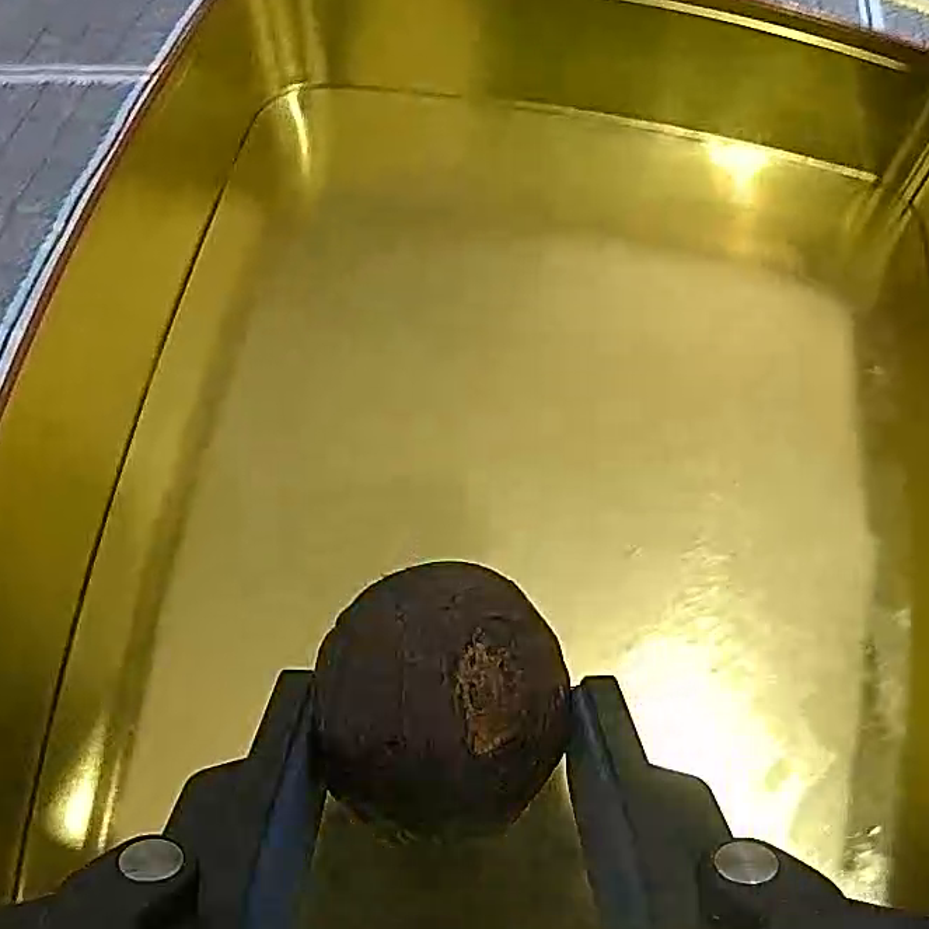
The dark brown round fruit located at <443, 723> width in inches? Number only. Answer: 1.3
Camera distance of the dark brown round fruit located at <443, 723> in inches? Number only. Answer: 4.0
